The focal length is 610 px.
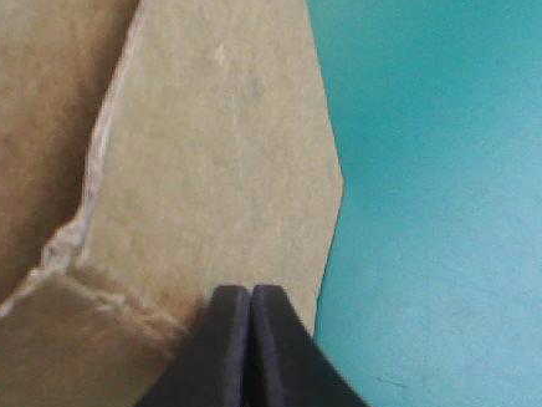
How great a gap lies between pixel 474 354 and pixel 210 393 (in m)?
0.178

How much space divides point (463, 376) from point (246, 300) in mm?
151

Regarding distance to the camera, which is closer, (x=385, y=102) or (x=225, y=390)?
(x=225, y=390)

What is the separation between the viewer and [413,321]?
0.802 ft

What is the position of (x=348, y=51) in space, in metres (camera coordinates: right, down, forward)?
(0.037, -0.072, 0.291)

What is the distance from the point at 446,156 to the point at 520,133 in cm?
3.0

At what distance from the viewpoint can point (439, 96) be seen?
0.898 feet

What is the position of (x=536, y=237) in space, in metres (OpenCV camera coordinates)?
(0.102, 0.013, 0.245)

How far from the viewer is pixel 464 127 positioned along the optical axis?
0.874 ft

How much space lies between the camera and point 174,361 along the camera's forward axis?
0.090 m

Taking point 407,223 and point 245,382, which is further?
point 407,223

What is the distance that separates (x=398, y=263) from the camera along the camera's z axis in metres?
0.253

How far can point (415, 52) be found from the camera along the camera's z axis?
28.4 centimetres

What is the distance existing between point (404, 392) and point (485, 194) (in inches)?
3.33

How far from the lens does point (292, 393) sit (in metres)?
0.083

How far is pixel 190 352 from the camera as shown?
9.2cm

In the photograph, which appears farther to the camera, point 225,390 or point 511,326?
point 511,326

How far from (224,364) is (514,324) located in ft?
0.581

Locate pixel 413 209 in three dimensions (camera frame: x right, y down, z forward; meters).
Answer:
(0.059, 0.002, 0.259)

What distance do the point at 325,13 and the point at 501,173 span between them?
115 millimetres

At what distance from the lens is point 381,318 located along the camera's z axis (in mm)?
247
